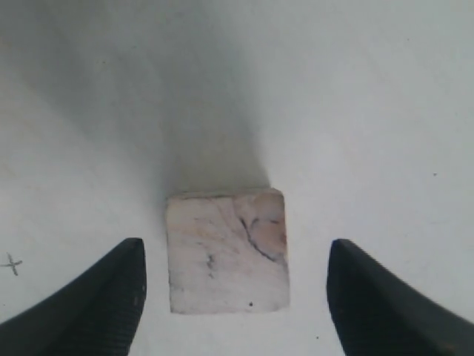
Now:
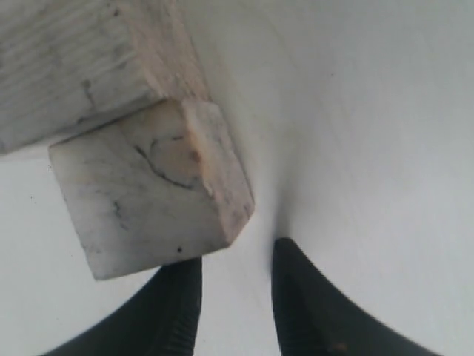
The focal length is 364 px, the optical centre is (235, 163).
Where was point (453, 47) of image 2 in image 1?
[146, 109]
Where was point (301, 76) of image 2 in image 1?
[52, 151]
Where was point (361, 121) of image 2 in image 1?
[103, 171]
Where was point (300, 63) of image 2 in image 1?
[49, 142]
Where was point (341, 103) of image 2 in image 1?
[87, 163]
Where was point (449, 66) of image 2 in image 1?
[147, 121]
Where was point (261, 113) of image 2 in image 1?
[31, 185]
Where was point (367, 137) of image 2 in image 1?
[111, 181]
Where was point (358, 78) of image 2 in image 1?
[93, 143]
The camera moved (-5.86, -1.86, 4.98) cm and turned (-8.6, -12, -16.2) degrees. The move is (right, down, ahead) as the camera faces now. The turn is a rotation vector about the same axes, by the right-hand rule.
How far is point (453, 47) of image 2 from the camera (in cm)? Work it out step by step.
In image 1: (146, 109)
Lens distortion: small
Corrected for the turn = (146, 109) rotated by (8.6, 12, 16.2) degrees = (248, 41)
Disparity in x = 248 - 453 = -205 px
Pixels from centre = 248 - 235 = 13 px
Depth = (focal length * move right - pixels from centre * move ahead) / disparity = (364 * (-5.86) - 13 * 4.98) / (-205) = (-2133.04 - 64.74) / (-205) = -2197.78 / (-205) = 10.7 cm
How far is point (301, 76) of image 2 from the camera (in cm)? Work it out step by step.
In image 1: (52, 151)
Lens distortion: small
Corrected for the turn = (52, 151) rotated by (8.6, 12, 16.2) degrees = (153, 61)
Disparity in x = 153 - 301 = -148 px
Pixels from centre = 153 - 235 = -82 px
Depth = (focal length * move right - pixels from centre * move ahead) / disparity = (364 * (-5.86) - (-82) * 4.98) / (-148) = (-2133.04 - (-408.36)) / (-148) = -1724.68 / (-148) = 11.7 cm
